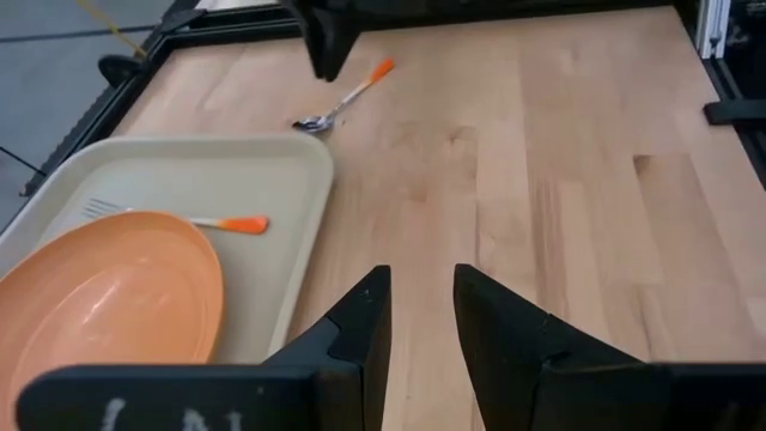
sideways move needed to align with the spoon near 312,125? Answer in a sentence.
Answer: It comes to 98 mm left.
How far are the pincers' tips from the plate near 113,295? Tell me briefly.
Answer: 378 mm away.
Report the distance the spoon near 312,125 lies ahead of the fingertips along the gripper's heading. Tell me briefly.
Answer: Roughly 371 mm ahead of the tips.
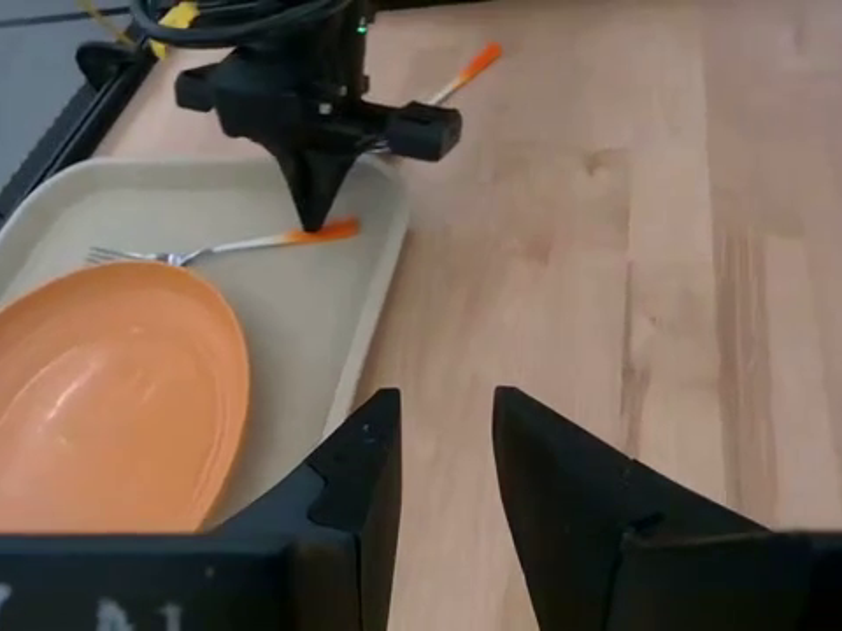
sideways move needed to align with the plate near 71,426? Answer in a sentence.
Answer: It comes to 226 mm left.
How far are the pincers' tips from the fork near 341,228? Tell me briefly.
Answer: 316 mm away.
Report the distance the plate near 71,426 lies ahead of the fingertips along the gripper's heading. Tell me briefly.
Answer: Roughly 231 mm ahead of the tips.
